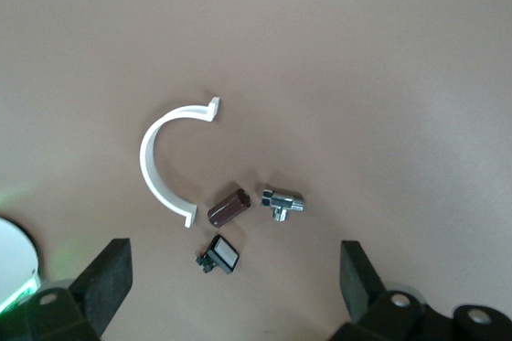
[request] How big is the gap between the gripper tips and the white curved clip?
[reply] 375 millimeters
